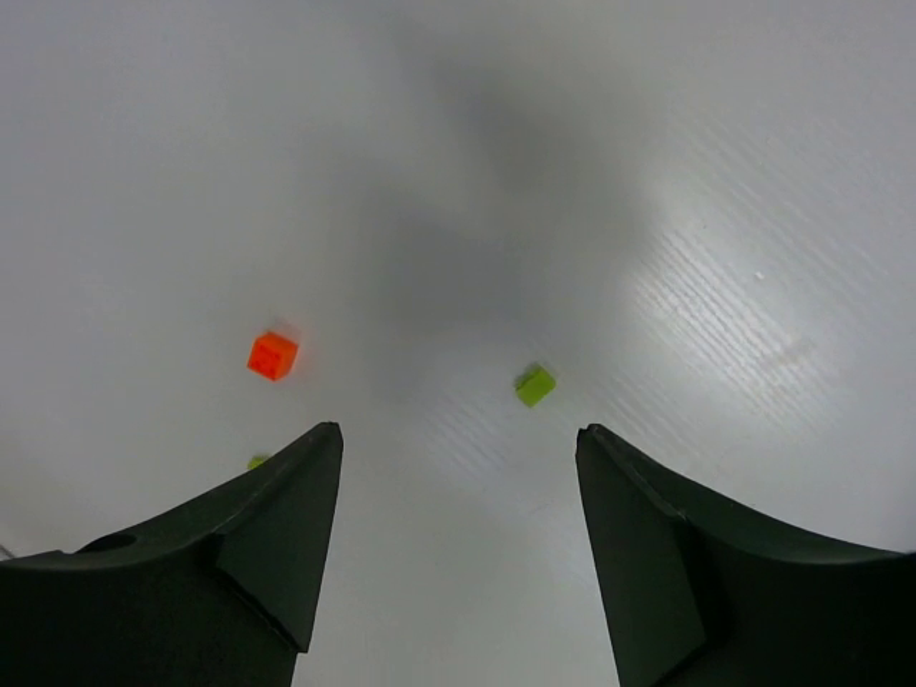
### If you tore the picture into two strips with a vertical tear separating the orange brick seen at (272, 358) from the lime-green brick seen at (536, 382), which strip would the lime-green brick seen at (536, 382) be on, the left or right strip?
Right

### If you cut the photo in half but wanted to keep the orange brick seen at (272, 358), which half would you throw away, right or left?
Right

